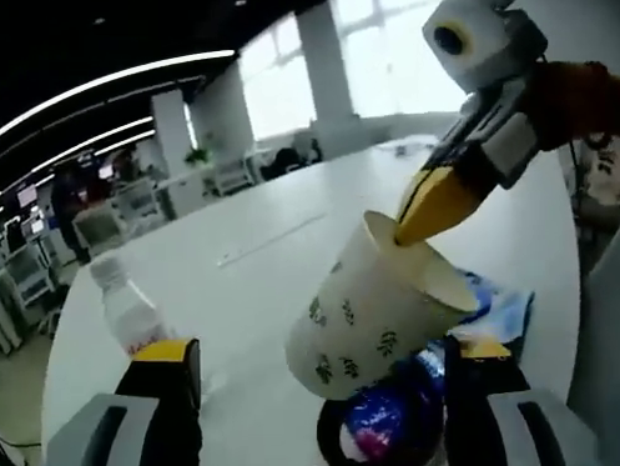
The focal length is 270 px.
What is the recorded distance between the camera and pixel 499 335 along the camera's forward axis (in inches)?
7.68

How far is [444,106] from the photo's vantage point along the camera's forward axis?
1.994m

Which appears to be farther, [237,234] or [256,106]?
[256,106]

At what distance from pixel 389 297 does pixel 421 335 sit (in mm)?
23

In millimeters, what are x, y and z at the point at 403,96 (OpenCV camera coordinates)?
(916, -1333, 2245)

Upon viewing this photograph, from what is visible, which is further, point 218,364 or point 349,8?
point 349,8

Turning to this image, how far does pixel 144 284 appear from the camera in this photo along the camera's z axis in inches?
19.99

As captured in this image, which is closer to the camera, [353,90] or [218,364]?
[218,364]

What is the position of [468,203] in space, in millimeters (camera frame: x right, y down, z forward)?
(82, -15, 119)

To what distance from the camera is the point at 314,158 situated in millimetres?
2808

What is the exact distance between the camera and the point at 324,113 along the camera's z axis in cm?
304.1

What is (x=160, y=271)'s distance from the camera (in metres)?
0.556

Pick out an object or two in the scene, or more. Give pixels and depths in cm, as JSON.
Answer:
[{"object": "blue foil packet", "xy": [388, 420], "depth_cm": 15.6}]

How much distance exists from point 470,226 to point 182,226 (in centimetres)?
85.9

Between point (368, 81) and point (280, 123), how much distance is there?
1679mm

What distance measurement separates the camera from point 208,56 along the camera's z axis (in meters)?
3.325

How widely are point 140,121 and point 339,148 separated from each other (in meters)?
5.071

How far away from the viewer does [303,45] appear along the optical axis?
2.760m
